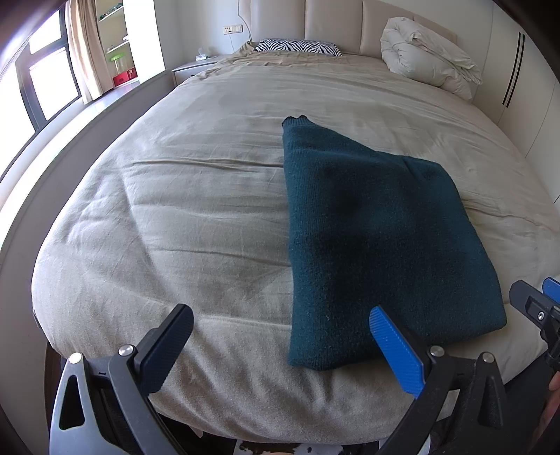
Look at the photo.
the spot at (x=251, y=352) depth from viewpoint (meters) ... 0.164
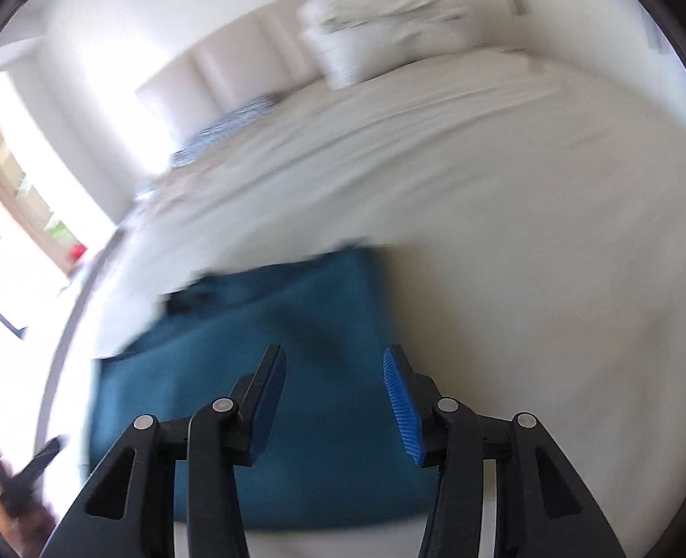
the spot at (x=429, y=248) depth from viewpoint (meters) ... 0.266
